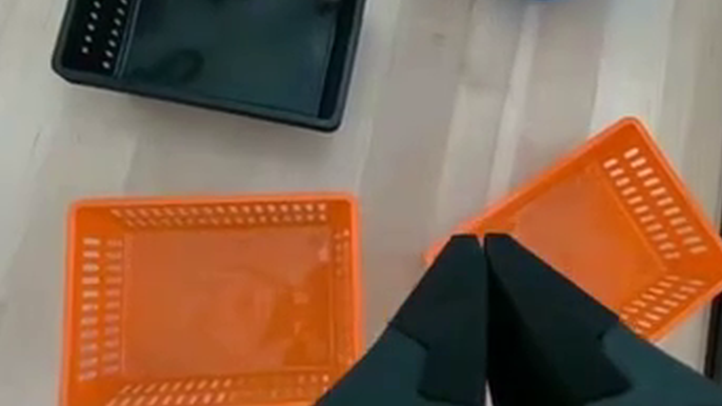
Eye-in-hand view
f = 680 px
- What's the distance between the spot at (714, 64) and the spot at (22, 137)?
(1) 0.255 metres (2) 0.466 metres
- (2) 0.466 metres
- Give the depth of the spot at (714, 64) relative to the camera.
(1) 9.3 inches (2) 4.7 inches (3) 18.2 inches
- (3) 18.2 inches
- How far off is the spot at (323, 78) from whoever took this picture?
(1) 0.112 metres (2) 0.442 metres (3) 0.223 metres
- (2) 0.442 metres
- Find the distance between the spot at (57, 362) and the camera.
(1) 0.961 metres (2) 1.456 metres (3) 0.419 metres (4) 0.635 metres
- (3) 0.419 metres
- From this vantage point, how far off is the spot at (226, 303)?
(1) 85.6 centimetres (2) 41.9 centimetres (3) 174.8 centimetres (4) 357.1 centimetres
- (2) 41.9 centimetres
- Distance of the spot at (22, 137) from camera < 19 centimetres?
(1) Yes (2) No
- (2) No
